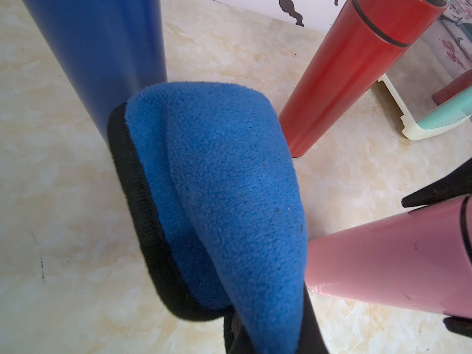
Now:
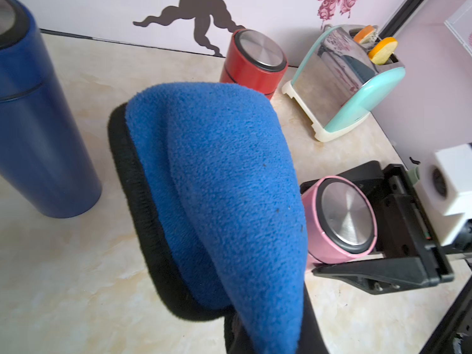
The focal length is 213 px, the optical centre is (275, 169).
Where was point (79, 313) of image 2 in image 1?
[135, 276]
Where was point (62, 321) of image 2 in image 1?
[118, 279]
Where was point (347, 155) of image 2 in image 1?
[437, 161]
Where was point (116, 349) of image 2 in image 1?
[166, 327]
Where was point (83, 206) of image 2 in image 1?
hidden
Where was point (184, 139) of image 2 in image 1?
moved
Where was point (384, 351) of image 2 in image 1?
out of view
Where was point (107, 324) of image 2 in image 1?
hidden
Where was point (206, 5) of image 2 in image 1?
out of view
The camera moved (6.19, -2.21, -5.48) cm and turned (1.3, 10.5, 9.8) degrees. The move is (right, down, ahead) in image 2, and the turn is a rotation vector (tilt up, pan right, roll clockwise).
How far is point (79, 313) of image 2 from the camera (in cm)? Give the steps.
Match in image 1: (135, 276)
Lens distortion: small, but non-square pixels can throw off triangulation
Depth by eye ≈ 23.0 cm
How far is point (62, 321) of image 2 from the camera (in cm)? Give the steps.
Match in image 1: (118, 279)
Lens distortion: small, but non-square pixels can throw off triangulation
Depth by eye ≈ 22.2 cm
